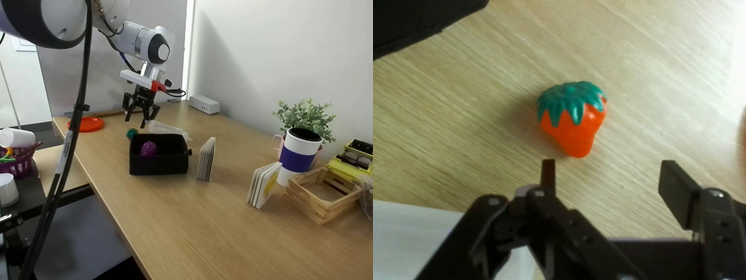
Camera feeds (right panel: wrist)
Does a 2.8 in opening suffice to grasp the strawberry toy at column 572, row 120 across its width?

Yes.

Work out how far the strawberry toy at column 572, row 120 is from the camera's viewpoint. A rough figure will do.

17 cm.

